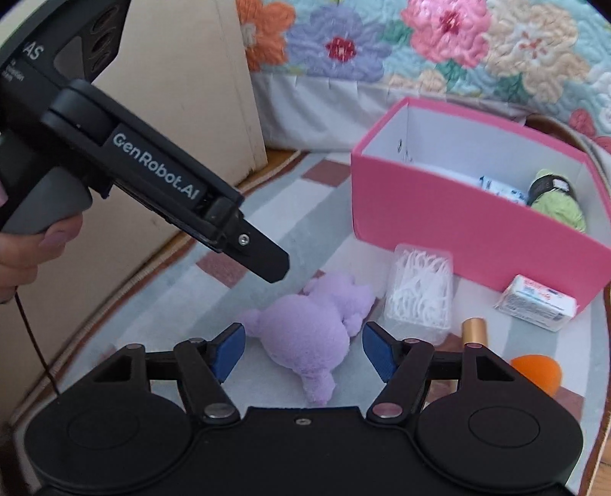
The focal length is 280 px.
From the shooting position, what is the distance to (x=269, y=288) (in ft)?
0.939

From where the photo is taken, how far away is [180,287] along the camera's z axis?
301 millimetres

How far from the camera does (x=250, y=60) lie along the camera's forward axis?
1.276ft

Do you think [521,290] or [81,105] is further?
[521,290]

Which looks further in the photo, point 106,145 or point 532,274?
point 532,274

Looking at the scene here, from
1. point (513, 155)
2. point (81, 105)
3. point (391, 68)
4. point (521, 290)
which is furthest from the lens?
point (391, 68)

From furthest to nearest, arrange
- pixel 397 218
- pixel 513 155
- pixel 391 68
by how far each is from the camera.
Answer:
pixel 391 68 → pixel 513 155 → pixel 397 218

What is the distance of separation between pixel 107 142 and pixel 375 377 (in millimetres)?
229

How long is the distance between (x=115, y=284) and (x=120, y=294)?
0.054 feet

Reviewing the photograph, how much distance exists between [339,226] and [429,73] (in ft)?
0.980

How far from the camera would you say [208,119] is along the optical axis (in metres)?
0.333

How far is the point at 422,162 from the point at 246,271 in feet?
1.031

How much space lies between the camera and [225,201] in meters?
0.108

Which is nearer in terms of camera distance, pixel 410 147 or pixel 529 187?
pixel 529 187

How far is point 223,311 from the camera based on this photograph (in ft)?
0.898

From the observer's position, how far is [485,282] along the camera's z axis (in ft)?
0.809

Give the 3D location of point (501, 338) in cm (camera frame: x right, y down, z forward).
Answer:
(18.7, 6.9, 21.3)

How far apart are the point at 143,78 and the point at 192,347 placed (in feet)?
1.020

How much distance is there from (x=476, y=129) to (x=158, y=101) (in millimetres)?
410

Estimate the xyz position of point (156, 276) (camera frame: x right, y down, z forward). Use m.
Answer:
(-0.179, 0.014, 0.317)

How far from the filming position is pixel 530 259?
19.4 cm

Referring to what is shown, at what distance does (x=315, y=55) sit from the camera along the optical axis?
36.2 cm

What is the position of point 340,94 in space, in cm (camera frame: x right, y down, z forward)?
(6.1, -27.8, 40.1)
